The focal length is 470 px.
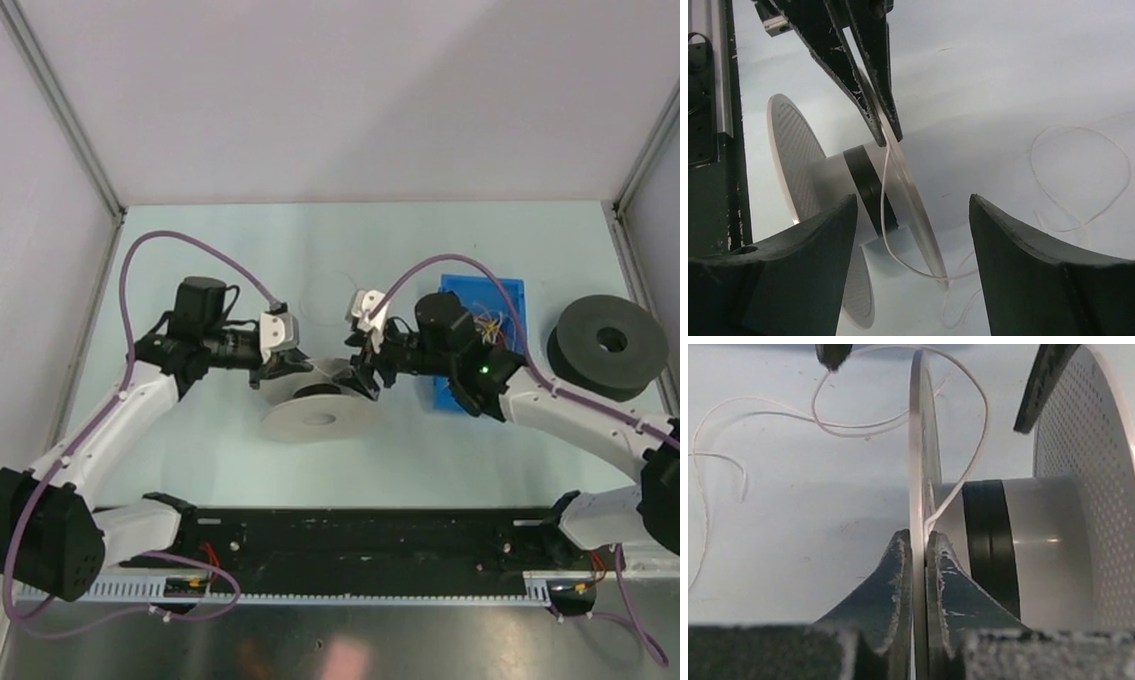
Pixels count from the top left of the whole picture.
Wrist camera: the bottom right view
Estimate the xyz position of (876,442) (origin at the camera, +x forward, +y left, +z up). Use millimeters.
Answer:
(358, 26, 53)

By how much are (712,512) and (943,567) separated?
0.299 meters

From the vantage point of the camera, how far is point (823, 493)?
0.354 m

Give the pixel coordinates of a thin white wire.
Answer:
(697,454)

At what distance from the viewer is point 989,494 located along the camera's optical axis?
200 mm

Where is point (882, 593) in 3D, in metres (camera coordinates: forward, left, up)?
(0.097, 0.006, -0.016)

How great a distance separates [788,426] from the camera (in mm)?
373

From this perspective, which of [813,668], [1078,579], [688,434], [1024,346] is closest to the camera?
[813,668]

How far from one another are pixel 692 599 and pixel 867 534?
137 millimetres

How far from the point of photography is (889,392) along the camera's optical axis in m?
0.368

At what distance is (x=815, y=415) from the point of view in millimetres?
372

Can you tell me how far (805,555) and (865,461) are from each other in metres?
0.082

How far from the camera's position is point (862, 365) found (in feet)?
1.238

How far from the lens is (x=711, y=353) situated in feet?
1.323

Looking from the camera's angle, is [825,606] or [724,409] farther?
[724,409]

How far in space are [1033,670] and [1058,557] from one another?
0.504ft

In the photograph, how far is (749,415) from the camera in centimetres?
38.1

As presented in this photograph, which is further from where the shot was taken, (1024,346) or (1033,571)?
(1024,346)
